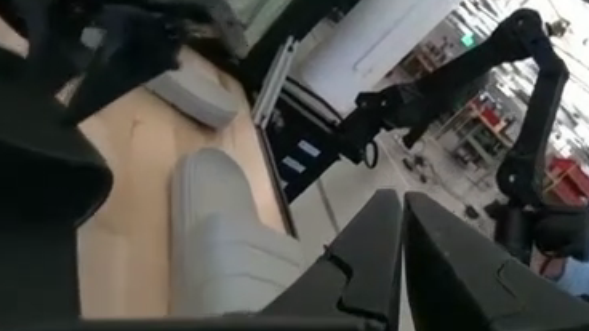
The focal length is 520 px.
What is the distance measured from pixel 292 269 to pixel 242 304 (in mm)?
67

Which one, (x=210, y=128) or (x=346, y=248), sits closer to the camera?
(x=346, y=248)

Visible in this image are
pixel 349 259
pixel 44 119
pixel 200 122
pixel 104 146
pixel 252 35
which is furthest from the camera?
pixel 252 35

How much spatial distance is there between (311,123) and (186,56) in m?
0.245

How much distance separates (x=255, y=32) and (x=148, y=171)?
374 millimetres

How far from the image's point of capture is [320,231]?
8.742ft

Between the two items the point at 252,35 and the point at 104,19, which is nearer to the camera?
the point at 104,19

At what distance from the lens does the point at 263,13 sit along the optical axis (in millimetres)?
753

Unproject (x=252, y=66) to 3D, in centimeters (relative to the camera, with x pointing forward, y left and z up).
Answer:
(77.3, 6.1, 14.8)

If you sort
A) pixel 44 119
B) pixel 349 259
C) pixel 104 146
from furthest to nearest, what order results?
pixel 104 146, pixel 44 119, pixel 349 259

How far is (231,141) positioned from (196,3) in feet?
0.990

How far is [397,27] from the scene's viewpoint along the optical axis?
3.740 meters

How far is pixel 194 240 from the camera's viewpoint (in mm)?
381

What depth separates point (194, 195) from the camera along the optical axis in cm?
42.6

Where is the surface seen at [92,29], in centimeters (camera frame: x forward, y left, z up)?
(37.3, 14.1, 9.6)

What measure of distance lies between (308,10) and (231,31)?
426 mm

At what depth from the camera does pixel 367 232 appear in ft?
0.273

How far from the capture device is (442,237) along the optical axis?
8.0 centimetres

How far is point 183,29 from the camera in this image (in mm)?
340

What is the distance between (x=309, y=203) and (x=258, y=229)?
2.392 metres

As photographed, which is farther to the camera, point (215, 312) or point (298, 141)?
point (298, 141)

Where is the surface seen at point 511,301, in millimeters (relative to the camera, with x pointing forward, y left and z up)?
(60, -26, -16)

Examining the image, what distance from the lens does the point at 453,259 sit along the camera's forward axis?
0.072m
